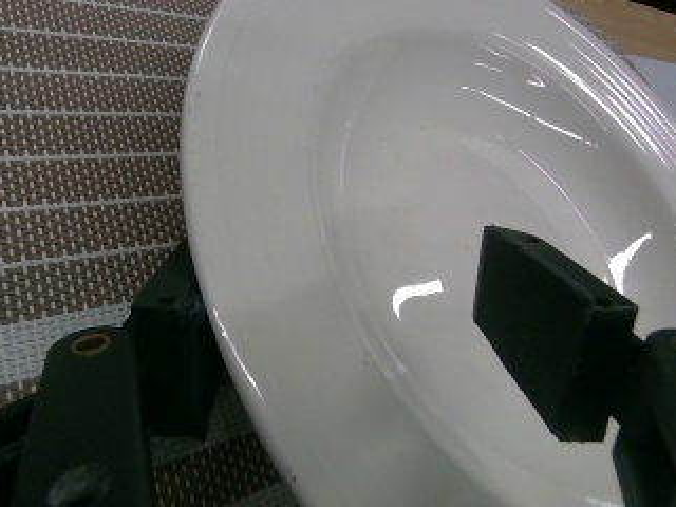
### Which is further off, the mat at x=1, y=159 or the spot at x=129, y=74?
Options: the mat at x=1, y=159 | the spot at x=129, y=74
the spot at x=129, y=74

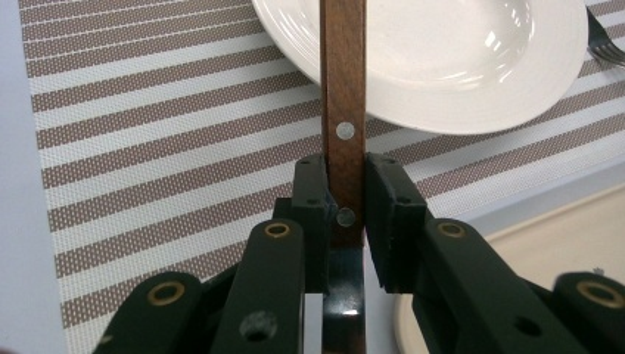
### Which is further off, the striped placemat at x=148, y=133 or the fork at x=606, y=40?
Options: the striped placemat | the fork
the fork

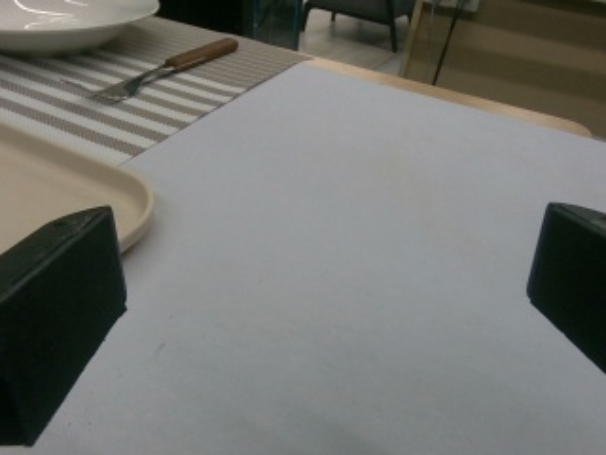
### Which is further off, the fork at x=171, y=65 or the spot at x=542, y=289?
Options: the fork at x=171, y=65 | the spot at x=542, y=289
the fork at x=171, y=65

